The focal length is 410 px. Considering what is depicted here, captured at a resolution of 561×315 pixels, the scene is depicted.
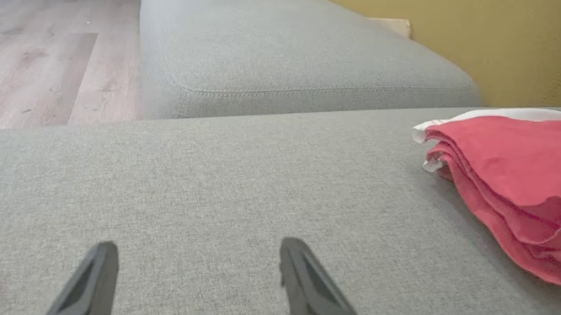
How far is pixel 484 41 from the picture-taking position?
0.862 meters

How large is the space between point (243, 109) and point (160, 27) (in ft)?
1.402

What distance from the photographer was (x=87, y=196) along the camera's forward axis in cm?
27.6

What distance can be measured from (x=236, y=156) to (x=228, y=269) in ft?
0.455

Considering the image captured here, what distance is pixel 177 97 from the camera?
2.113 feet

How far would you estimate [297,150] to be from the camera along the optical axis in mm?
374

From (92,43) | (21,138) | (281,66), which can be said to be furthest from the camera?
(92,43)

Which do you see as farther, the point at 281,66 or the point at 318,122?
the point at 281,66

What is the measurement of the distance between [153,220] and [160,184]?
46mm

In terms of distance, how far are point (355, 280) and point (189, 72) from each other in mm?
517

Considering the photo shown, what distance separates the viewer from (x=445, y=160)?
30.9 cm

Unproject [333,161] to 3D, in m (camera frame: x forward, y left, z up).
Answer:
(0.360, -0.043, -0.004)

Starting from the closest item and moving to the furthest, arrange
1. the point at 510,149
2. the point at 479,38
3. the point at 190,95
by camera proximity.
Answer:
the point at 510,149 → the point at 190,95 → the point at 479,38

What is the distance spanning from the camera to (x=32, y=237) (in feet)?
0.762

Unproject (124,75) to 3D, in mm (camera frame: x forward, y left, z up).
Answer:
(1670, 641, 345)

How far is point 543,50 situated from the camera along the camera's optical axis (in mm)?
757

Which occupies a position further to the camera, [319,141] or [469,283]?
[319,141]

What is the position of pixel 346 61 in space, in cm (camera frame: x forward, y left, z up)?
(74.9, -10.5, 15.7)

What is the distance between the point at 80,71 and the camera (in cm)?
166.6

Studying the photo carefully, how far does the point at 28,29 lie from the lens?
7.160 ft

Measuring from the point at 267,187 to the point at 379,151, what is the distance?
0.123m

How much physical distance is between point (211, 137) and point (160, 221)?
143 millimetres

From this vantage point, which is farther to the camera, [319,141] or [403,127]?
[403,127]
